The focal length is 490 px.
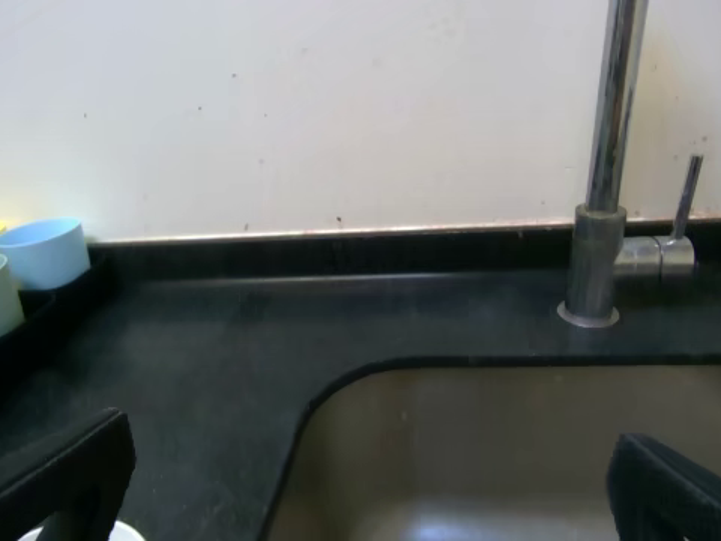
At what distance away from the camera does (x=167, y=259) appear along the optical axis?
1.889 feet

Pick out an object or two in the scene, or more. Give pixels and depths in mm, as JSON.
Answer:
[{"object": "plain light wall", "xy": [269, 105], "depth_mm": 515}, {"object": "chrome tap", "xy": [613, 151], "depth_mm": 372}]

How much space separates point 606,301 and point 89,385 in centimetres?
44.7

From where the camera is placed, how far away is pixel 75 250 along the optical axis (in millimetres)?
536

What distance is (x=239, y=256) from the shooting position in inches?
22.18

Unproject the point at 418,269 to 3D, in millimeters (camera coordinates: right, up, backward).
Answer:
(64, 1, -541)

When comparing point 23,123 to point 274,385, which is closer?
point 274,385

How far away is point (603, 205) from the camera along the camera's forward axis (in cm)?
39.0

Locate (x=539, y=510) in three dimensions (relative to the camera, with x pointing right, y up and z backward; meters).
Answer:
(0.118, -0.158, -0.316)

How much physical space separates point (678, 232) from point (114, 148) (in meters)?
0.575

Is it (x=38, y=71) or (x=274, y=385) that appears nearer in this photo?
(x=274, y=385)

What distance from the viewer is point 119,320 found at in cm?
51.0

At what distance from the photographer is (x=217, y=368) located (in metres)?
0.418

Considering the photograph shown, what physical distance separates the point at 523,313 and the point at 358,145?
24.3 centimetres

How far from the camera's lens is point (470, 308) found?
455 millimetres

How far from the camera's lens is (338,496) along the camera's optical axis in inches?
12.87

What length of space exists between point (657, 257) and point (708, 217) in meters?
0.162
